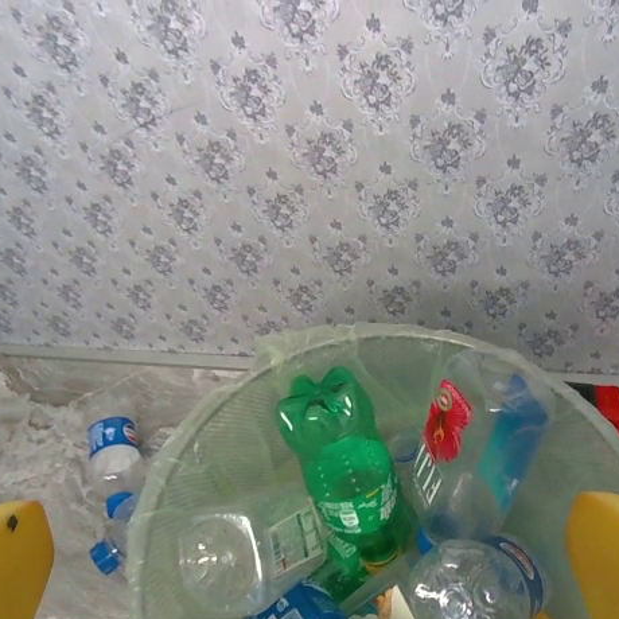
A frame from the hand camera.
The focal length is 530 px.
I'm aiming for the green bottle @ column 326, row 423: left or right from here? right
How far is the green bottle @ column 326, row 423 beyond where the jaws currently end, along the gripper axis, in inches? Roughly is fine. Spell it out. eight inches
